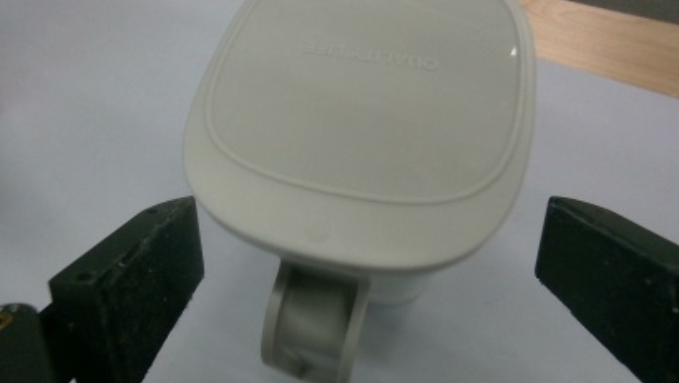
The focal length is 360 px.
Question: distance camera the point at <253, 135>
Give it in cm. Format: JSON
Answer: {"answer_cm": 7.6}

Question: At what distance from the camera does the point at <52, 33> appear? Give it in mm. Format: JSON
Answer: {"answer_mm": 270}

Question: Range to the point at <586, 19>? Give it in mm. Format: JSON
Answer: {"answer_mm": 274}

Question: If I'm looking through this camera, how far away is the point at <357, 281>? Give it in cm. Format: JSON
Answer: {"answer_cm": 8.4}

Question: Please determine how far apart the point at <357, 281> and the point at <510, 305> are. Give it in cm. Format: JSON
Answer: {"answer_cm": 11.3}

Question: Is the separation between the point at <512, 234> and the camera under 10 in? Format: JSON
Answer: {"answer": true}

